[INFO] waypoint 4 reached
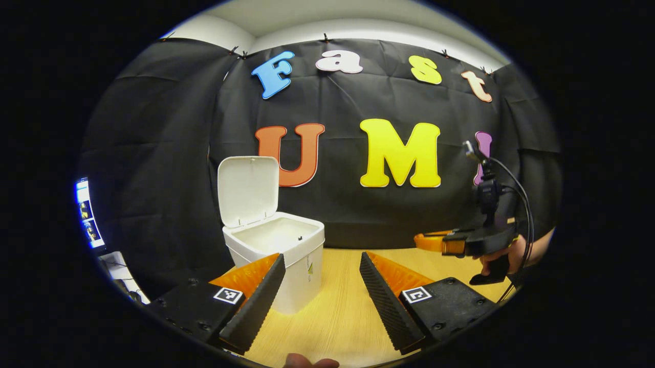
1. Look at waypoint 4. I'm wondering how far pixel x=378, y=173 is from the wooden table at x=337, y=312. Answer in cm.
roughly 55.1 cm
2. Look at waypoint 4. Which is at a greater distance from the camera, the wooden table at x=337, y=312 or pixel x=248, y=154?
pixel x=248, y=154
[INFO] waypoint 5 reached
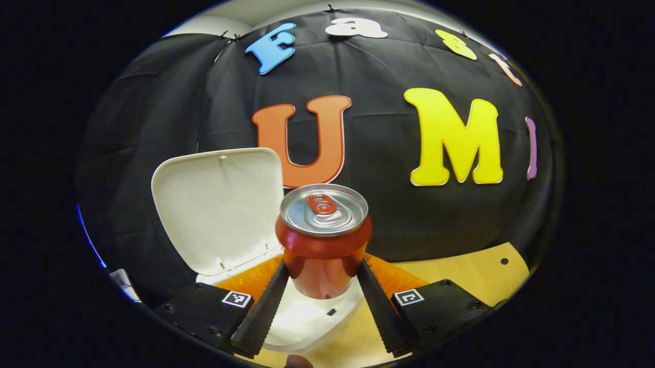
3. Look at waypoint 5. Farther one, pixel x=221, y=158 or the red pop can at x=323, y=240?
pixel x=221, y=158
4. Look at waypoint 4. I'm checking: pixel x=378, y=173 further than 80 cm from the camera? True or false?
false
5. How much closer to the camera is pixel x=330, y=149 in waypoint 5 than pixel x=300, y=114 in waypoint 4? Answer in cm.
21.2 cm
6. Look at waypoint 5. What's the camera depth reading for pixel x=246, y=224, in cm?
roughly 21.8 cm
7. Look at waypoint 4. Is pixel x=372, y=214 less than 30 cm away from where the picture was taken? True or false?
false
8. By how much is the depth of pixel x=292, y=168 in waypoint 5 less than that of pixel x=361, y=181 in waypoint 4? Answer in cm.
15.1 cm
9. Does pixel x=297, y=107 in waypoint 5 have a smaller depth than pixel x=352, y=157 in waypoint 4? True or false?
true
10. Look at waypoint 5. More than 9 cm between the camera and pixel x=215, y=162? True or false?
true
